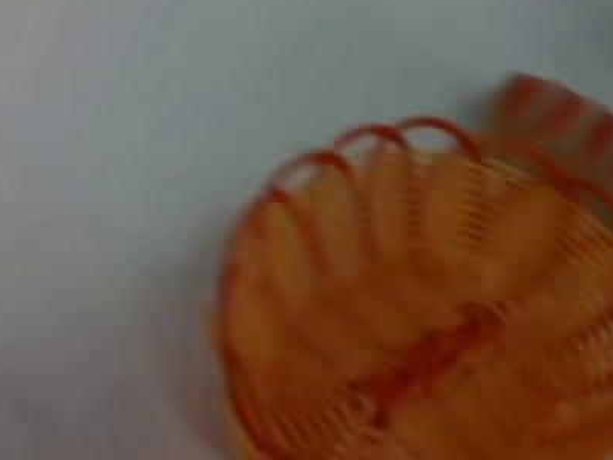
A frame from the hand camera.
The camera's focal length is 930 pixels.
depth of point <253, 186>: 33.6cm
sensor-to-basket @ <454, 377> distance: 29.9cm
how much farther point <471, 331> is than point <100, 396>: 5.7cm
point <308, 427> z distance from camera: 26.7cm
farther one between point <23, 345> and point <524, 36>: point <524, 36>
